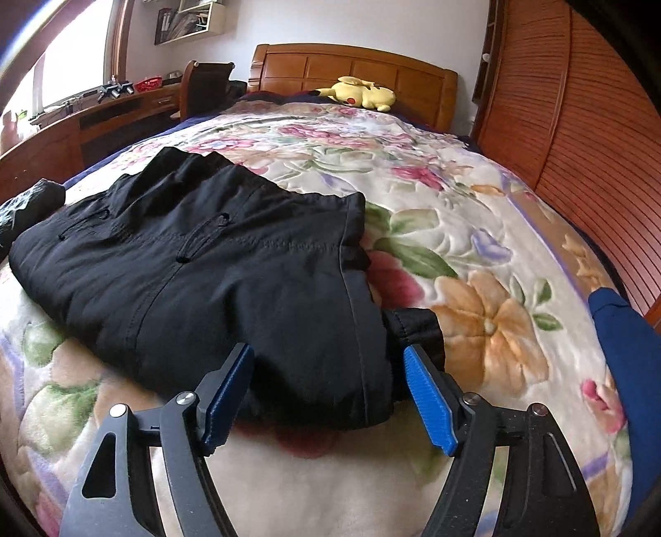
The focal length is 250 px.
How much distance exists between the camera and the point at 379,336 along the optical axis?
12.8 centimetres

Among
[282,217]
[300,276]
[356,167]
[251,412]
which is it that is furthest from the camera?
[356,167]

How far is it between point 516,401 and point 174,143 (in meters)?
0.939

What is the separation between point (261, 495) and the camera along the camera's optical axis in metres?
0.105

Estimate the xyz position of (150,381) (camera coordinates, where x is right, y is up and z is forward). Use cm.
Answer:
(-11.1, -6.2, 12.1)

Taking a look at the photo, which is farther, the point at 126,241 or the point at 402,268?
the point at 402,268

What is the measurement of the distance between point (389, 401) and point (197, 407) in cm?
8.5

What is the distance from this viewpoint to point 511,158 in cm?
76.6

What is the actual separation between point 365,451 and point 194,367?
0.115m

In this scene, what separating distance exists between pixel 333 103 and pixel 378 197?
1.358 m

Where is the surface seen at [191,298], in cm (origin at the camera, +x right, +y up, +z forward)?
(-8.4, -1.0, 13.9)

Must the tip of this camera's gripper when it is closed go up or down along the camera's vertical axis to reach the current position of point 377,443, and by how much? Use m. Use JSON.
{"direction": "down", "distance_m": 0.067}

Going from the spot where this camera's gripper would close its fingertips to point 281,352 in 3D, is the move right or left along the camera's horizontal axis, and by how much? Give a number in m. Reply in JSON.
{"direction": "left", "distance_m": 0.025}

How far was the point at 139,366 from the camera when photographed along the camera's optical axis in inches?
4.66

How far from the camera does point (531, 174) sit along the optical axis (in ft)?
2.063

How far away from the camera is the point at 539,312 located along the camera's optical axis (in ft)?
0.793

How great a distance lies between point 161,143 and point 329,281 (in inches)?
33.48

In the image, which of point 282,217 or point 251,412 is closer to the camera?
point 251,412

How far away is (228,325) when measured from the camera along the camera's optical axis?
0.434ft

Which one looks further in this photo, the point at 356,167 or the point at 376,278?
the point at 356,167

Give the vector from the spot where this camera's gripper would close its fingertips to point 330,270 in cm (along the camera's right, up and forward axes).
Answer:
(-0.1, 4.4, 3.9)

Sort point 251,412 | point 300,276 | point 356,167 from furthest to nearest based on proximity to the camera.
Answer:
1. point 356,167
2. point 300,276
3. point 251,412

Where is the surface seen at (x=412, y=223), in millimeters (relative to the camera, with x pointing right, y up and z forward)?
(119, 83, 342)

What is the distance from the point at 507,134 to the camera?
0.778 m

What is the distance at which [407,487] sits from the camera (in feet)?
0.378

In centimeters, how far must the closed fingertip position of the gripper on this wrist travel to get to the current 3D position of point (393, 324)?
3.7

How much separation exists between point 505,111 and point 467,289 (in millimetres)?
1175
